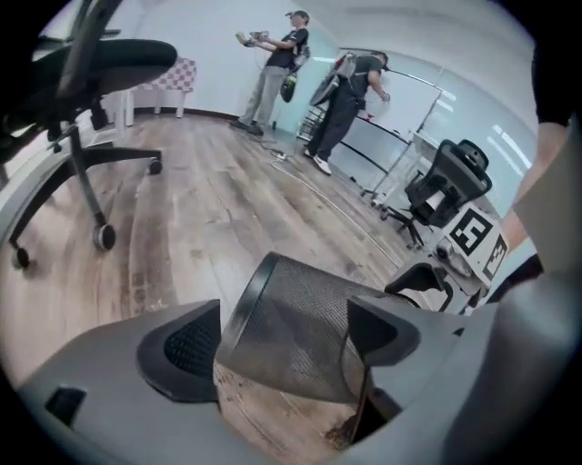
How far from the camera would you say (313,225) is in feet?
2.044

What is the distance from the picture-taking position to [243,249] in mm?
386

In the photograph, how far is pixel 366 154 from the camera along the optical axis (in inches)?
63.17

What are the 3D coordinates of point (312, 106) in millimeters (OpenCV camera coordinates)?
(594, -3058, 2574)

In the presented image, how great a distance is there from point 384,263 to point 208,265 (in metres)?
0.823

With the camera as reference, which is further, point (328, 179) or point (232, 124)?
point (232, 124)

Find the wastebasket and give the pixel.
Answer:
(300, 331)

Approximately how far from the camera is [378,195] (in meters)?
1.600

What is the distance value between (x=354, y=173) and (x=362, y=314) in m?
2.321

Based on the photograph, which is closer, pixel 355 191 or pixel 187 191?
pixel 187 191

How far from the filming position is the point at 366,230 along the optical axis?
2.842 ft

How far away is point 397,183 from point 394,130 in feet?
2.179

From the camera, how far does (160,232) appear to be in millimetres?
301

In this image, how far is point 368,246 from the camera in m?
0.718

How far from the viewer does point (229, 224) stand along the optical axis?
1.400ft

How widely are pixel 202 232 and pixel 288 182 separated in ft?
2.134

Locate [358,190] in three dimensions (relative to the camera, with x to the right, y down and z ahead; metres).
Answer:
(0.959, -0.583, 1.685)

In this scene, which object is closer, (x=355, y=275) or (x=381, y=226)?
(x=355, y=275)
